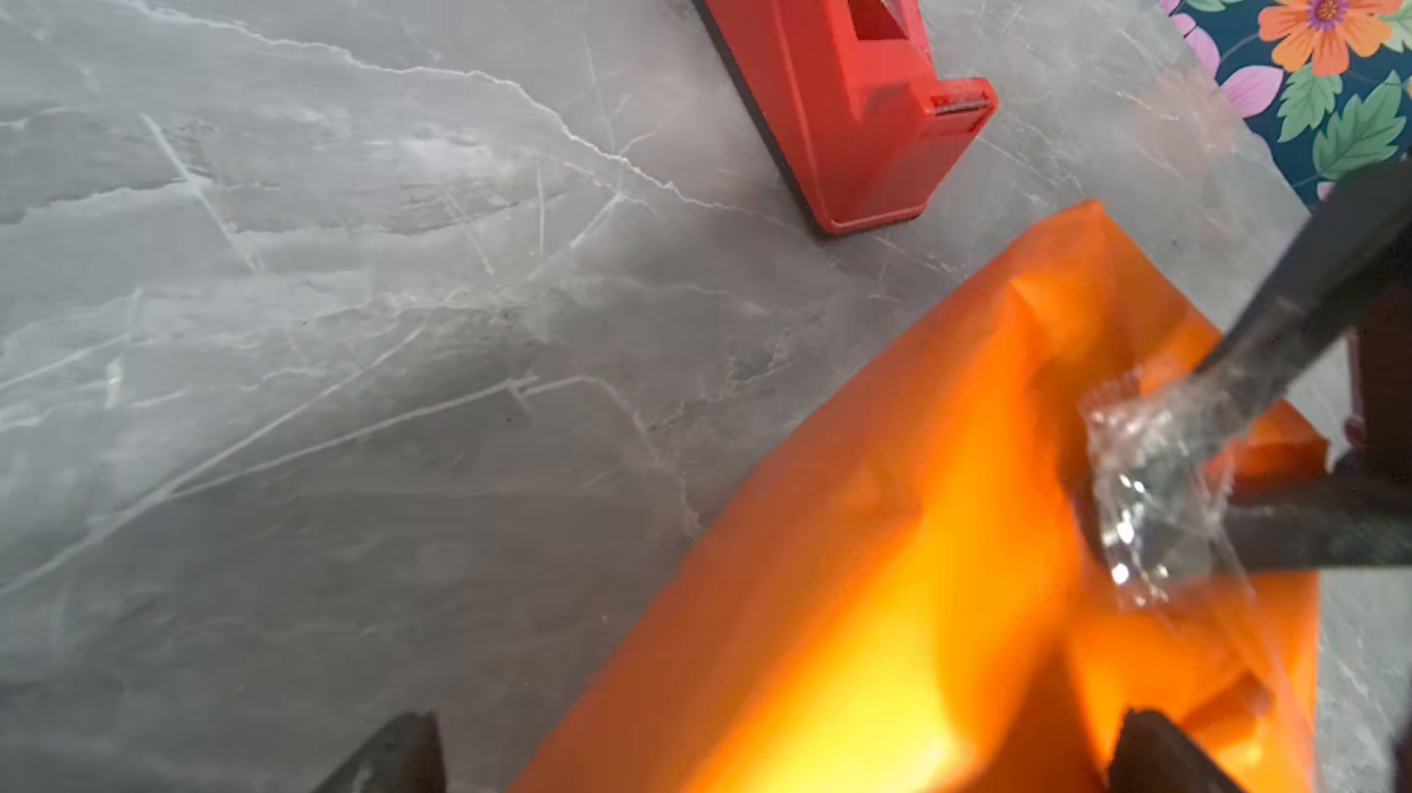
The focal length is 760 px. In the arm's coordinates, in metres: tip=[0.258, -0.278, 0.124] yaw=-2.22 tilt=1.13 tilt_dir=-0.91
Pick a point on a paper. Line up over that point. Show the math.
Paper: pixel (855, 639)
Spot straight below the gripper: (792, 746)
Error right in the image ≈ -0.001 m
Error up in the image ≈ 0.008 m
Image right, in the arm's axes = (cos(yaw), sin(yaw)) = (cos(-2.22), sin(-2.22)) = (-0.605, -0.797)
Image up, in the arm's axes = (-sin(yaw), cos(yaw)) = (0.797, -0.605)
Move = error right × image right + error up × image up = -0.001 × (-0.605, -0.797) + 0.008 × (0.797, -0.605) = (0.007, -0.004) m
Goal = tip + move = (0.258, -0.278) + (0.007, -0.004) = (0.265, -0.282) m
Distance to move = √(0.007² + (-0.004)²) = 0.008 m
Lined up to begin with (within 0.02 m)? 0.008 < 0.02, so yes
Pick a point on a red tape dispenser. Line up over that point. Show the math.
Red tape dispenser: pixel (832, 15)
Spot straight below the gripper: (792, 746)
Error right in the image ≈ 0.043 m
Error up in the image ≈ 0.226 m
Image right, in the arm's axes = (cos(yaw), sin(yaw)) = (cos(-2.22), sin(-2.22)) = (-0.605, -0.797)
Image up, in the arm's axes = (-sin(yaw), cos(yaw)) = (0.797, -0.605)
Move = error right × image right + error up × image up = 0.043 × (-0.605, -0.797) + 0.226 × (0.797, -0.605) = (0.154, -0.171) m
Goal = tip + move = (0.258, -0.278) + (0.154, -0.171) = (0.412, -0.449) m
Distance to move = √(0.154² + (-0.171)²) = 0.230 m
Lined up to begin with (within 0.02 m)? 0.230 ≥ 0.02, so no
